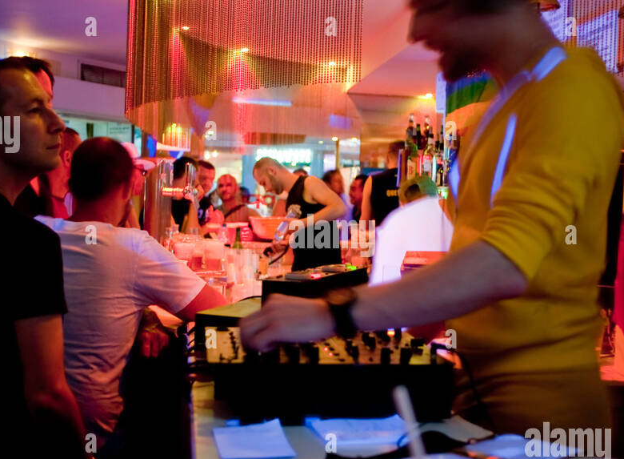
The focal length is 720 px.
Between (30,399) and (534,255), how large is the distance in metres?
1.03

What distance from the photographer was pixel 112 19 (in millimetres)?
9113

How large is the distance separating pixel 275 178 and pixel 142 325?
3.66 meters

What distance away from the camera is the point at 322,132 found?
11663 millimetres

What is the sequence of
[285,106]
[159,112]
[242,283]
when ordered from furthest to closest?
1. [285,106]
2. [159,112]
3. [242,283]

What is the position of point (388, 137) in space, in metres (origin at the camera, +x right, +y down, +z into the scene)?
(1.24, -1.48, 11.77)

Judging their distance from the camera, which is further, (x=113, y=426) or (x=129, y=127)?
(x=129, y=127)

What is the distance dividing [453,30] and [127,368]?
5.33 ft

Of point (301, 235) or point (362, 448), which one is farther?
point (301, 235)

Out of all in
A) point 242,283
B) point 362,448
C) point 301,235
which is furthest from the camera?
point 301,235

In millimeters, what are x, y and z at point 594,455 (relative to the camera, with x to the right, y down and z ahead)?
(479, 383, 1194)

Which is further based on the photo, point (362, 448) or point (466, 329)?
point (466, 329)

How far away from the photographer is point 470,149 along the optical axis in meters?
1.52

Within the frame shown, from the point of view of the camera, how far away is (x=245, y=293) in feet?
10.3

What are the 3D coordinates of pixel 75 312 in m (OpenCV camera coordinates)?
(-0.74, 0.26, 2.27)

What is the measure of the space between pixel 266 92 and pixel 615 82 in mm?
8217

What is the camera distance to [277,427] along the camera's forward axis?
1280 mm

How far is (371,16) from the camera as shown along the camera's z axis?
8.05m

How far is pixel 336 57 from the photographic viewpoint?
2.89m

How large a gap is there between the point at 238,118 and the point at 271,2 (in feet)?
19.5

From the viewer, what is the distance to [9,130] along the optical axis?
1601mm

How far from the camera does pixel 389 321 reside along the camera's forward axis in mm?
1122

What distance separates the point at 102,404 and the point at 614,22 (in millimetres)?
2803
